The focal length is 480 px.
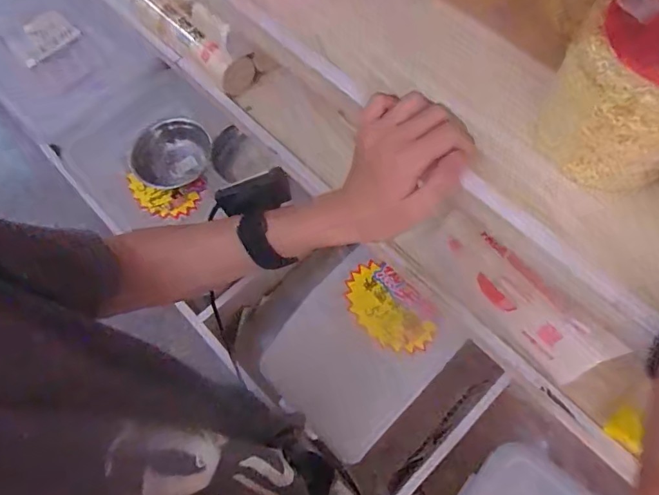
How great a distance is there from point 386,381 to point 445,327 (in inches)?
4.81

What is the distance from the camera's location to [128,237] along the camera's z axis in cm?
45.9

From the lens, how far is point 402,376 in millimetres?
710

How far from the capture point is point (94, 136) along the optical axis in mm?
908

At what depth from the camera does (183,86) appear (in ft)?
3.02

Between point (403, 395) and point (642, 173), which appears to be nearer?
point (642, 173)

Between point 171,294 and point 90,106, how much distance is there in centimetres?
65.0

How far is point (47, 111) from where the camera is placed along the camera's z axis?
3.149 feet

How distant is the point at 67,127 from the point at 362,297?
0.66m

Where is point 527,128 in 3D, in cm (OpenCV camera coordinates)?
(18.3, -11.0, 43.3)

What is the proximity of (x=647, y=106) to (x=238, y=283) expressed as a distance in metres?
0.67

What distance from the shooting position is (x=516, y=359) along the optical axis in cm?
60.1

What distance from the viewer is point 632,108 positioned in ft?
1.00

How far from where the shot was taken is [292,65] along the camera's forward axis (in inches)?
18.39

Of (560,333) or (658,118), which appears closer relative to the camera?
(658,118)

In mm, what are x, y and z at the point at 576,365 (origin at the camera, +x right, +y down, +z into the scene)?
(280, 133, 533)

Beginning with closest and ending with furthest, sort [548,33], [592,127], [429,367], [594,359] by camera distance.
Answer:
1. [592,127]
2. [548,33]
3. [594,359]
4. [429,367]

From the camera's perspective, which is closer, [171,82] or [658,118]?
[658,118]

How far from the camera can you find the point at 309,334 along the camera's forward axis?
0.74 meters

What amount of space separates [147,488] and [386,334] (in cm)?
47.3

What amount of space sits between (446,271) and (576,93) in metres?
0.33

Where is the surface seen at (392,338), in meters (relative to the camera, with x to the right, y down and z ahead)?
(0.095, 0.134, 0.710)

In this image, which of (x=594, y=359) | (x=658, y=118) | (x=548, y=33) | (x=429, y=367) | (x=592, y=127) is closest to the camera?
(x=658, y=118)
